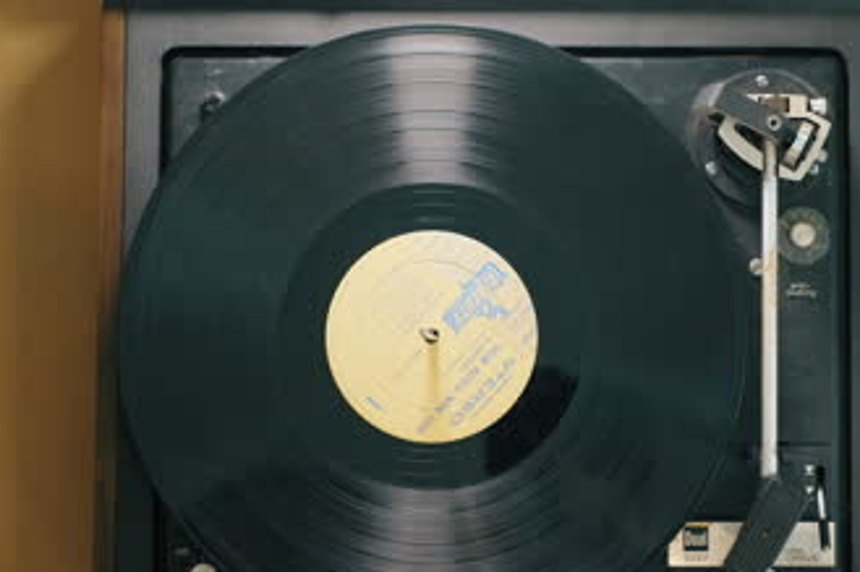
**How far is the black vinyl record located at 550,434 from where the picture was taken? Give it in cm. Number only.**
78.2

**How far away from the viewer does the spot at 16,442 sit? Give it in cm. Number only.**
80.9

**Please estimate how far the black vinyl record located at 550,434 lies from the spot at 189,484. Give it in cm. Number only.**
17.5

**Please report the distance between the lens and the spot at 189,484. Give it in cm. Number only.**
77.8

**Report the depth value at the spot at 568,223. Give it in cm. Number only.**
78.4

